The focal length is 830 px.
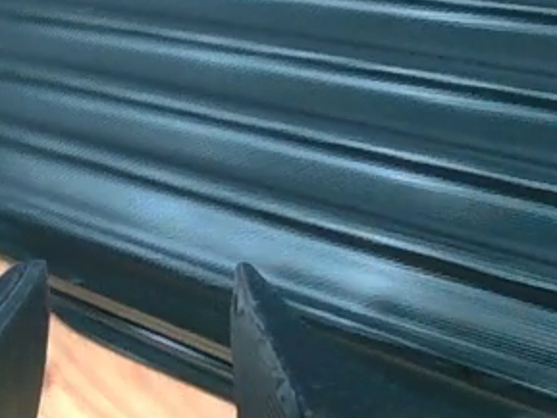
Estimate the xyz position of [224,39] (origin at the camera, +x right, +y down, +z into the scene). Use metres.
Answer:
(-0.016, -0.048, 0.233)

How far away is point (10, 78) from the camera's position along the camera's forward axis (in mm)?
252

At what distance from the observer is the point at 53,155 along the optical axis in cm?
23.6

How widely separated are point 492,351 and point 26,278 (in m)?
0.104

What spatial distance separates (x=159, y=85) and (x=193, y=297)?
0.062 metres

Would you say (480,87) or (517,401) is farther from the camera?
(480,87)

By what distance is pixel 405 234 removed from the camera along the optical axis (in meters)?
0.199

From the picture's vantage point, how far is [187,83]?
231 millimetres

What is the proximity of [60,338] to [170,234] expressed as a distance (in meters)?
0.265

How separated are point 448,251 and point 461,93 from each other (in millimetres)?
40

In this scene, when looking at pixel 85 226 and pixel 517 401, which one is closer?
pixel 517 401

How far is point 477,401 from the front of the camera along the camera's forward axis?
0.182 meters

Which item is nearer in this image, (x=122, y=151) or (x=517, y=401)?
(x=517, y=401)

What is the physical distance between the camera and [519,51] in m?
0.206

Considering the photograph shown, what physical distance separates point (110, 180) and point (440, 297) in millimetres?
94

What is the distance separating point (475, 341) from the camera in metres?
0.188

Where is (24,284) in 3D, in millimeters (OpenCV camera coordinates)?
(-41, 12, 129)

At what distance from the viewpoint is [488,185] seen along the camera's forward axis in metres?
0.197

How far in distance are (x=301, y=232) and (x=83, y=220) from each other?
6.3 cm

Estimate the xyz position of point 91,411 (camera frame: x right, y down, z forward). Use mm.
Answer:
(-100, 107, 435)

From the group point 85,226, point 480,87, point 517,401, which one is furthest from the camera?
point 85,226

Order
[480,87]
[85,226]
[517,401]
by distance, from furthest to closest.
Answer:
[85,226] > [480,87] > [517,401]

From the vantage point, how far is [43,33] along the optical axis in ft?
0.837
